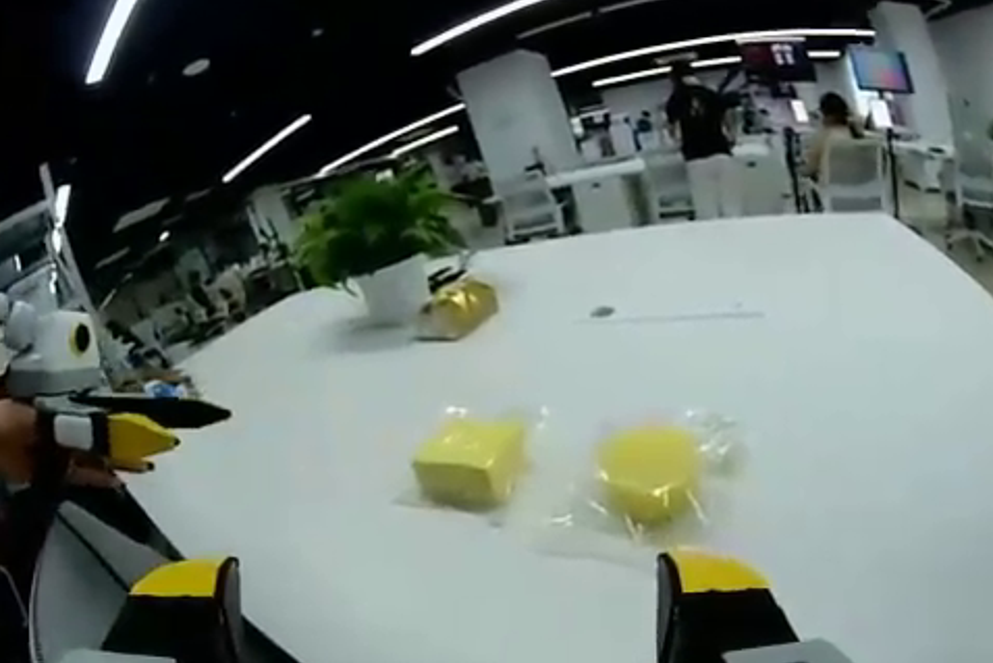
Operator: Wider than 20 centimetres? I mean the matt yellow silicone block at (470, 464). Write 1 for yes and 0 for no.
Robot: 0
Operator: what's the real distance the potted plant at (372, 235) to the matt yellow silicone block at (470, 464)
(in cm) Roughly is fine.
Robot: 55 centimetres
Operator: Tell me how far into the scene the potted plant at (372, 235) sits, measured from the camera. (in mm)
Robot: 775 millimetres
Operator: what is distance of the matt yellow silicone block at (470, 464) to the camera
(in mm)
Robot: 355 millimetres
